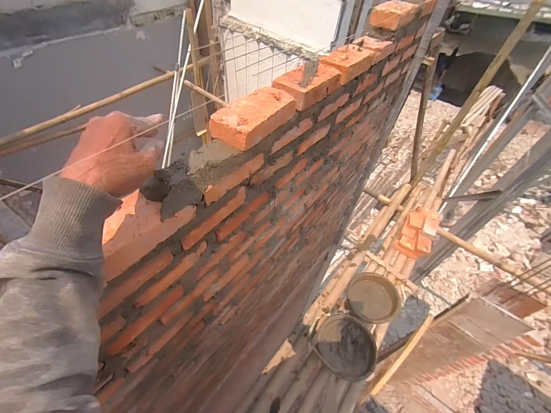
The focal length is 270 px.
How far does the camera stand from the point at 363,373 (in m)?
1.172

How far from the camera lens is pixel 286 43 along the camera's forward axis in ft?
7.894

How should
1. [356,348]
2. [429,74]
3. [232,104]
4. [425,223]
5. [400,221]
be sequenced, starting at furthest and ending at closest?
[400,221] > [425,223] > [356,348] > [429,74] > [232,104]

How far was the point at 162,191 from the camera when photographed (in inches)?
15.06

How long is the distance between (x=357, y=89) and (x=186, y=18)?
86.59 inches

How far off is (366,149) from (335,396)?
3.640 feet

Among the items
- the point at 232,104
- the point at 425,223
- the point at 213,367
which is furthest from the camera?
the point at 425,223

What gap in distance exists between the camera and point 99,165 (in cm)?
25.7

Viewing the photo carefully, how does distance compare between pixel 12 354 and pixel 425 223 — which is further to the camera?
pixel 425 223

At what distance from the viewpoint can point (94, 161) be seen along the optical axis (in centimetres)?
25.7

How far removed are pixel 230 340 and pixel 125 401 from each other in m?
0.485

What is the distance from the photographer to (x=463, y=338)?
5.872ft

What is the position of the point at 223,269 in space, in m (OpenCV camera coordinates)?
(-0.120, 0.145, 0.622)

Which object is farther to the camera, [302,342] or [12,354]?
[302,342]

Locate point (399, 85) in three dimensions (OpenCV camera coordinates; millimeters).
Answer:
(480, -470, 1047)

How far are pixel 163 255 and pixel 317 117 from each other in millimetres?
435

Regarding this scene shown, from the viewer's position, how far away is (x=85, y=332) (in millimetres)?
256

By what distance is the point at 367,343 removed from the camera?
1.244 meters

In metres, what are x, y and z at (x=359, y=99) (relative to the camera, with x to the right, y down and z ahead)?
(0.244, -0.313, 0.783)

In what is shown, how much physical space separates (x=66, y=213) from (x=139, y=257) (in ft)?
0.494

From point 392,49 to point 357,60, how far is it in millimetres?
232

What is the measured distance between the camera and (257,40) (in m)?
2.509
